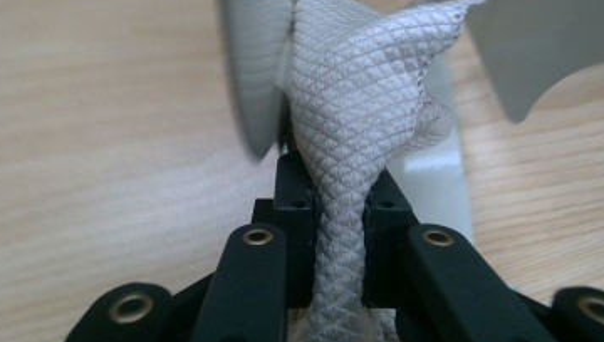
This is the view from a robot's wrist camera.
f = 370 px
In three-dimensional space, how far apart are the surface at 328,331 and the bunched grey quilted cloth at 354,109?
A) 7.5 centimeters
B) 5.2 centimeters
B
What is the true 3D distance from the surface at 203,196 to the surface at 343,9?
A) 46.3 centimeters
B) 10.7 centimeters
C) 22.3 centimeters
B
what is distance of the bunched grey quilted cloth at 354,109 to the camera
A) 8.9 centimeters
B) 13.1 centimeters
A
